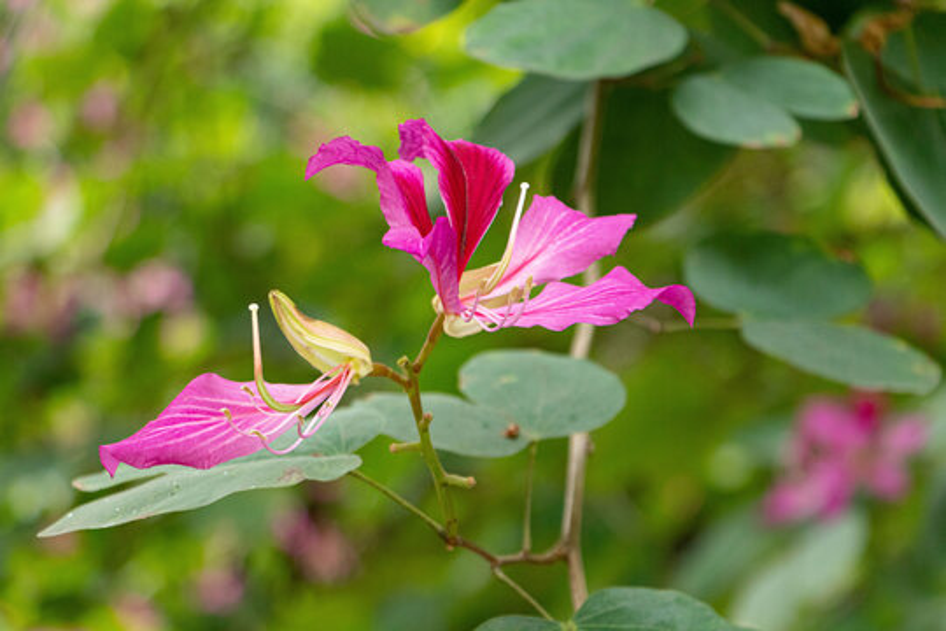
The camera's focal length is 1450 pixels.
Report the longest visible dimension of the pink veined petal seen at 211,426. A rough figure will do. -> 0.06 metres
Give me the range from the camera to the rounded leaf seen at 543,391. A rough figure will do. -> 0.45 metres
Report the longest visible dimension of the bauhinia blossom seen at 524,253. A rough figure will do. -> 0.11 metres
